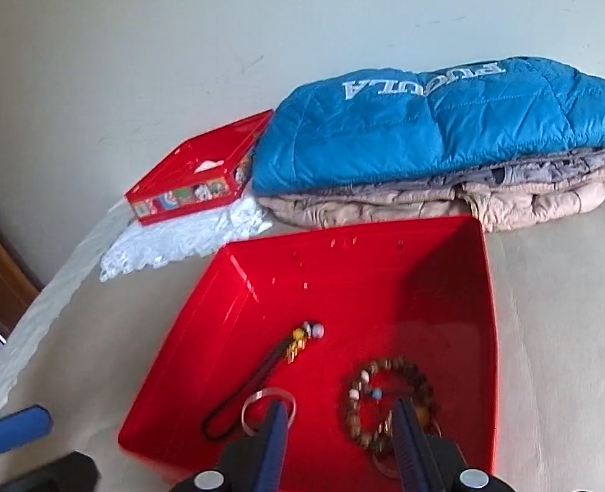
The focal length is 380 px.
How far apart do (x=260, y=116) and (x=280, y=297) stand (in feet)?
1.516

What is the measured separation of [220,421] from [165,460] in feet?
0.198

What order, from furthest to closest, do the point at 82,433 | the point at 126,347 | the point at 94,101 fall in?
the point at 94,101, the point at 126,347, the point at 82,433

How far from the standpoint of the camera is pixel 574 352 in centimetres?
22.4

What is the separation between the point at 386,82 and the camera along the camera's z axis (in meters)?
0.492

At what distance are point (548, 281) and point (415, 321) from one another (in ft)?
0.423

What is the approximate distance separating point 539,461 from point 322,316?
22.7 centimetres

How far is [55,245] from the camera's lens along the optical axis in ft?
3.991

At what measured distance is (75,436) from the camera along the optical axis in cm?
33.4

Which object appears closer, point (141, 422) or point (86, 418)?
point (141, 422)

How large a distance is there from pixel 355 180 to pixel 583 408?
0.329 metres

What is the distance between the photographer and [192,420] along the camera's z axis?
0.299 m

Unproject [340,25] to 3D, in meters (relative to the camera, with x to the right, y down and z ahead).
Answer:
(0.055, -0.391, 0.587)

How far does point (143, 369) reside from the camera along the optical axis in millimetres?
380

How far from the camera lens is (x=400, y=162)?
404mm

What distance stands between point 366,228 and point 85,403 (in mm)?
373

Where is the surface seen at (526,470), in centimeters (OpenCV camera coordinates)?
(13.8, 13.5, 17.5)

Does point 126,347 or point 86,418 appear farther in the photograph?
point 126,347

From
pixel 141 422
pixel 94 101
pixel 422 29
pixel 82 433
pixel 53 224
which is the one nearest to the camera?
pixel 141 422

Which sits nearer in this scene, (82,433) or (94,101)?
(82,433)

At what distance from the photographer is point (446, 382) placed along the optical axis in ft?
0.819

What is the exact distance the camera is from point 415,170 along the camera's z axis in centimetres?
40.0

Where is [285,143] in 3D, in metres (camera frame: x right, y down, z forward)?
(-0.024, -0.133, 0.479)
